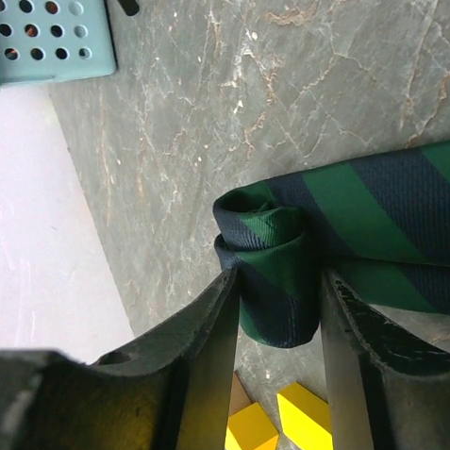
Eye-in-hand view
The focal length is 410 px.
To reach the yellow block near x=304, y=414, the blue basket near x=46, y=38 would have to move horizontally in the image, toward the right.
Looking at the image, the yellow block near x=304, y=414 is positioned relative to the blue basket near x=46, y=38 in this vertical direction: down.
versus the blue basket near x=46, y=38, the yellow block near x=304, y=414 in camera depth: closer
